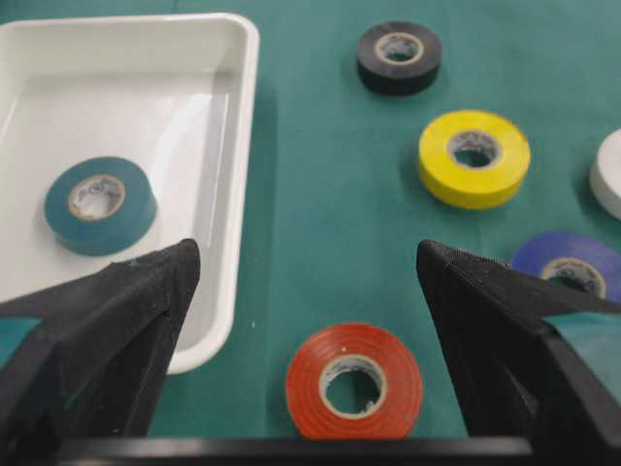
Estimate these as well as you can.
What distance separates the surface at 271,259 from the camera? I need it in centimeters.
41
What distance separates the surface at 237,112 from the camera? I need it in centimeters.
43
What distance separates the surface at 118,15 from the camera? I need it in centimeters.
56
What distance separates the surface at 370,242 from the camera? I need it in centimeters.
41
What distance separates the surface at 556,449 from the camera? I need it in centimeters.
9
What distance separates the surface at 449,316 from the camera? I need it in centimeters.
14
